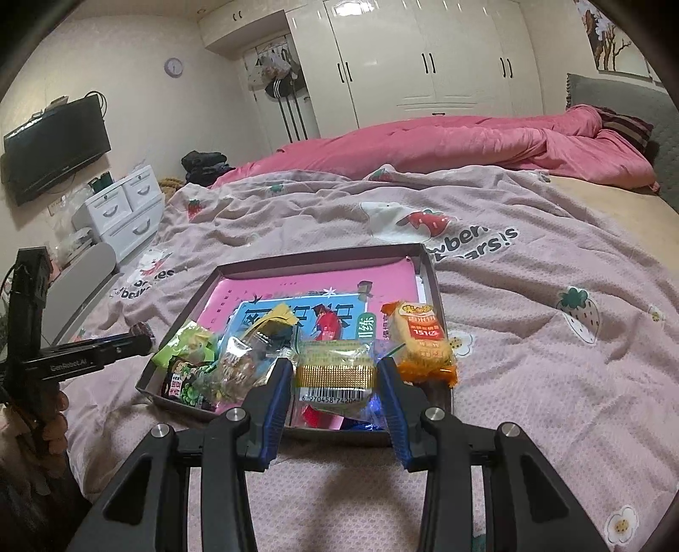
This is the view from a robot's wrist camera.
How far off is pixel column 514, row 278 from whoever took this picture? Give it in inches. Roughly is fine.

~9 inches

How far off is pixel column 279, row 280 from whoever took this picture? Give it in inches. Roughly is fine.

~14 inches

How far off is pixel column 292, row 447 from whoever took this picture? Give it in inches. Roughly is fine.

~7 inches

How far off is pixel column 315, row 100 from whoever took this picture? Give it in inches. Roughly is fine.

~79 inches

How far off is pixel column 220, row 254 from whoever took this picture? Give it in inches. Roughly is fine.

~18 inches

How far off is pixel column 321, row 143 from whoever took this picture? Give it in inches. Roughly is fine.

~31 inches

